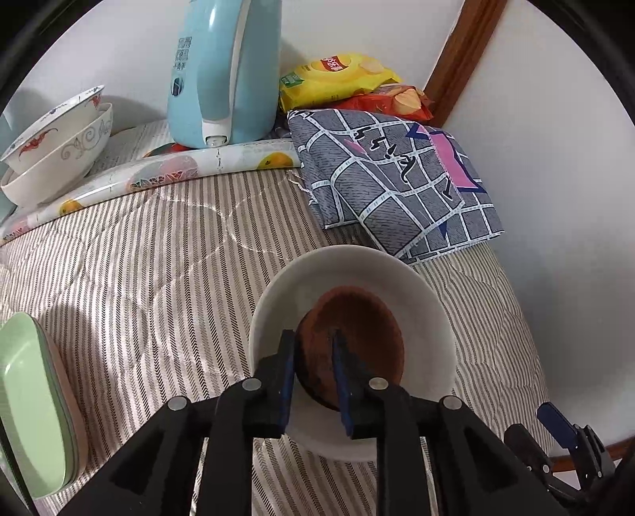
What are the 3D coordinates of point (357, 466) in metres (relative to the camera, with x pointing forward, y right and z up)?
(0.133, 0.032, -0.136)

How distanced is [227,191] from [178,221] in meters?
0.060

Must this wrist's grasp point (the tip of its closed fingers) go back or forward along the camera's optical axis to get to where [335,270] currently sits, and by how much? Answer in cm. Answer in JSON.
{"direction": "forward", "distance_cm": 1.9}

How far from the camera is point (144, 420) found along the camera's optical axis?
0.376ft

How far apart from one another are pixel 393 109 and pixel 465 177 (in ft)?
0.445

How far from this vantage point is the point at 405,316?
154 mm

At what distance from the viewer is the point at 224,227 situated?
0.675 feet

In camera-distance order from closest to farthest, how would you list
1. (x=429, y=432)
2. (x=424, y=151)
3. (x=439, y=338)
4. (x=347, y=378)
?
(x=429, y=432) → (x=347, y=378) → (x=439, y=338) → (x=424, y=151)

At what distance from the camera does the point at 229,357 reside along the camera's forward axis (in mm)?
155

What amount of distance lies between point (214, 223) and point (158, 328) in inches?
4.12

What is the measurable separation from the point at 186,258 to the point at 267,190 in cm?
10.8

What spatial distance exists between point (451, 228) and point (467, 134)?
305 millimetres

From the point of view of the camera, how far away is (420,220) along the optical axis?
7.20 inches

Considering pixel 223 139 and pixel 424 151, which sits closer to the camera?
pixel 223 139

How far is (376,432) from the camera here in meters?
0.064

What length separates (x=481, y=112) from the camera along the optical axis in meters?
0.319

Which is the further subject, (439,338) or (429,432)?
(439,338)

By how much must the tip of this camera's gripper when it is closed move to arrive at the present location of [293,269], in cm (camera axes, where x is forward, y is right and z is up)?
(0.1, -1.1, 3.8)

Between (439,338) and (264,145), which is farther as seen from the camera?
(264,145)

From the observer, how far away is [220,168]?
22.0cm

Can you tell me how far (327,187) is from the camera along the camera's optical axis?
21.5cm

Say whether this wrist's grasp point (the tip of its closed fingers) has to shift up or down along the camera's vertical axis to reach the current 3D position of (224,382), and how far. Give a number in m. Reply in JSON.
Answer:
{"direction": "down", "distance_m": 0.037}

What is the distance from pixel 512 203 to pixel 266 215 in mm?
437

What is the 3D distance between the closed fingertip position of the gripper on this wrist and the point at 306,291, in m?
0.029

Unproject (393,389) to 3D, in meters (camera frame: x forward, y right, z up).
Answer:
(0.073, 0.027, -0.039)

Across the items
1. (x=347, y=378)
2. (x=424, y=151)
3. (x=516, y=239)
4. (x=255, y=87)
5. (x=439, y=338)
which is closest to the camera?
(x=347, y=378)

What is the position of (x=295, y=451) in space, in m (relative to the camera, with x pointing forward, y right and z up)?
(0.132, -0.012, -0.118)
